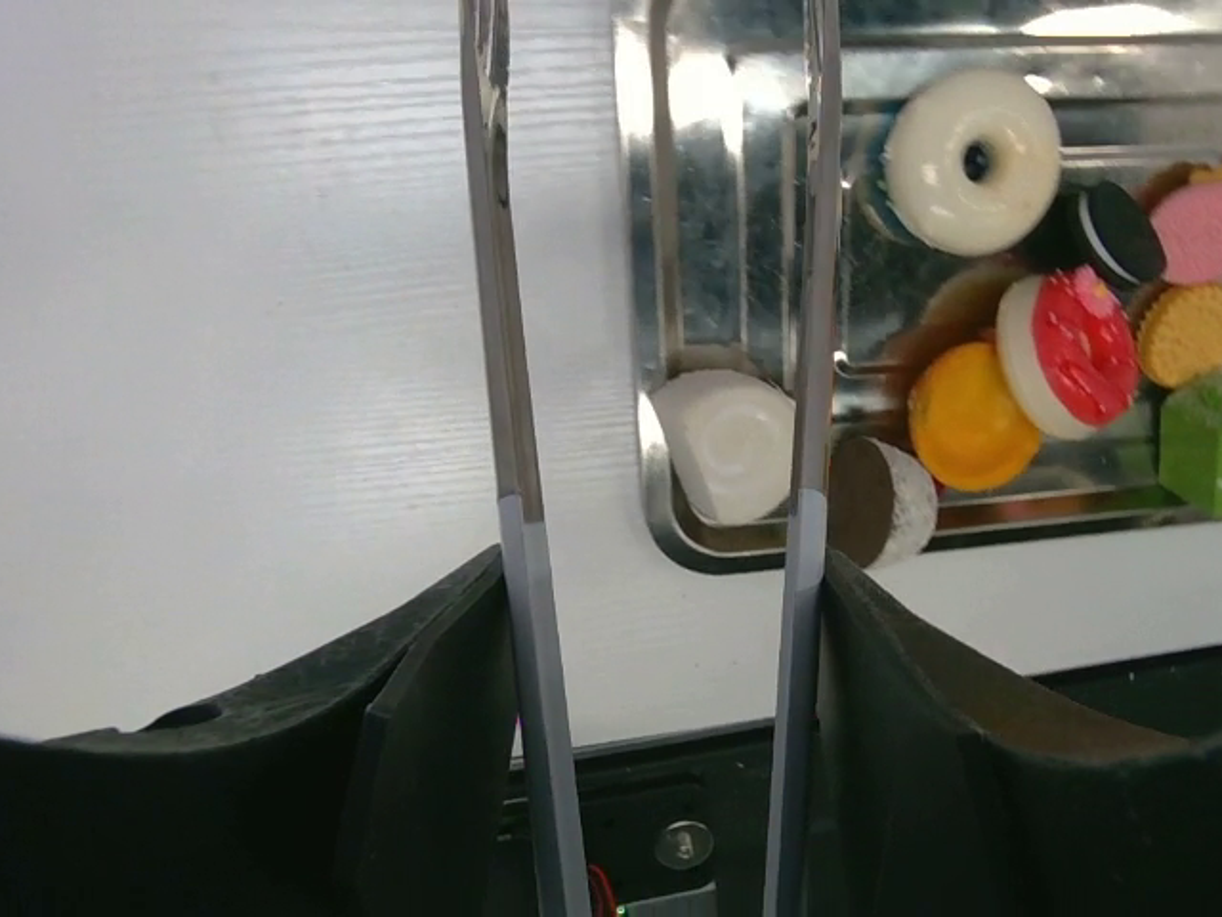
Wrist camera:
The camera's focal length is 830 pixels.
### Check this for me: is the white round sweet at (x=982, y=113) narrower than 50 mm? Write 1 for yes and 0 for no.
0

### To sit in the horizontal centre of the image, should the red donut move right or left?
left

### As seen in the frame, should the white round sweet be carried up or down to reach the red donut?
down

